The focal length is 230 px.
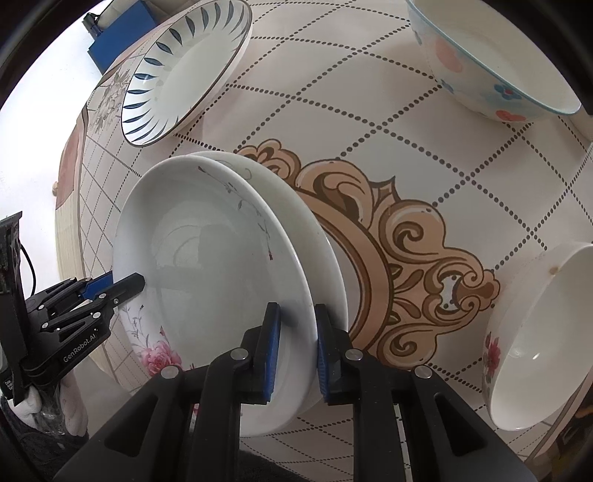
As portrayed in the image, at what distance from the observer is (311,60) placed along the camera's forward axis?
0.390ft

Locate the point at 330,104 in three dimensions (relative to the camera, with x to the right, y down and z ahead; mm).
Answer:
(23, -93, 121)

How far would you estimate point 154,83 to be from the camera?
177mm

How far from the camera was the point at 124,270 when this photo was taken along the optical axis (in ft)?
0.552

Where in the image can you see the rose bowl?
[537,400]

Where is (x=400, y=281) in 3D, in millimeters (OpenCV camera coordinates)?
(62, 17, 123)

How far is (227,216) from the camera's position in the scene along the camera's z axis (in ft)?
0.455

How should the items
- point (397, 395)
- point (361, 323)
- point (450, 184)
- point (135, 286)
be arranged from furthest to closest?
point (135, 286) > point (361, 323) > point (450, 184) > point (397, 395)

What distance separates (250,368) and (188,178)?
0.392ft

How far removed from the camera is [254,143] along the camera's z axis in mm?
143

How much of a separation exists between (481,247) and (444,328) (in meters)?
0.055

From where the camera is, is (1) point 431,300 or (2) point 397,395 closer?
(2) point 397,395

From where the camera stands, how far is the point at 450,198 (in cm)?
10.6

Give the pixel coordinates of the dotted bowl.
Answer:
[492, 63]

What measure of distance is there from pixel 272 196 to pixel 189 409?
4.17 inches

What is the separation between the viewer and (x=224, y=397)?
56 millimetres

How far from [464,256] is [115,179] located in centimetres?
36.6

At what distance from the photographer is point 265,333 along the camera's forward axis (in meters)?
0.091

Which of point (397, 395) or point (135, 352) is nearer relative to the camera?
point (397, 395)
